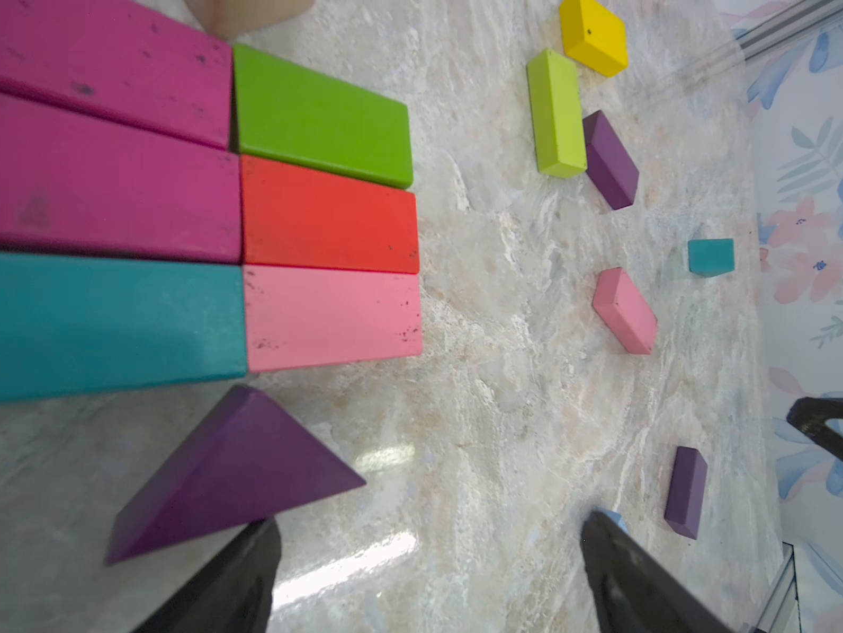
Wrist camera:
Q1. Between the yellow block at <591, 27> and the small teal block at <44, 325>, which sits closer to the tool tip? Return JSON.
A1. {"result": "small teal block"}

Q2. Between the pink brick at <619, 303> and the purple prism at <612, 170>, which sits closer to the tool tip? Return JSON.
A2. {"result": "pink brick"}

